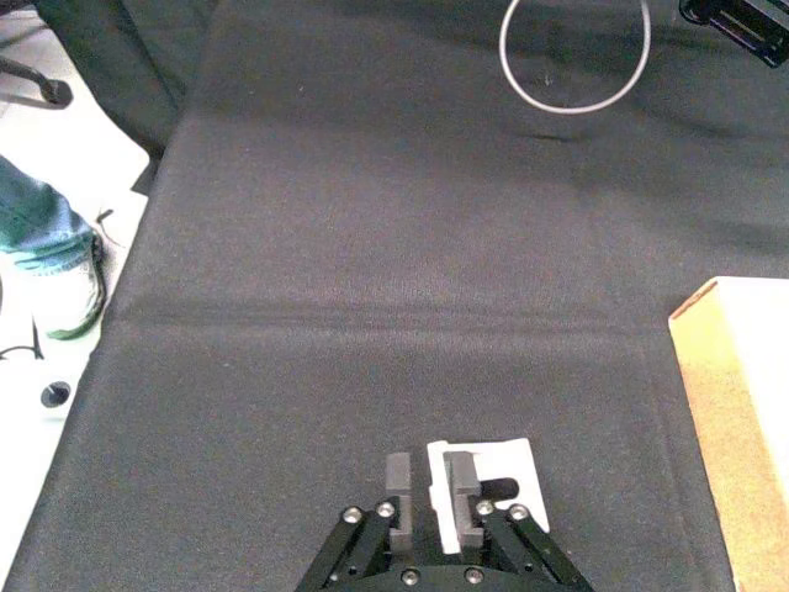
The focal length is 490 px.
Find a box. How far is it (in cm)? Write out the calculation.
Position in the image: (740, 408)
Edge pixels: (728, 278), (728, 554)
Apparent size = 554 - 278 = 276 px
True size ≈ 11.3 cm
Depth = focal length * true size / apparent size = 490 * 11.3 / 276 = 20.1 cm
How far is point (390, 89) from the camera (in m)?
0.311
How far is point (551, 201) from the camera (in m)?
0.275
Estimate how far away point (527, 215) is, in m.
0.269
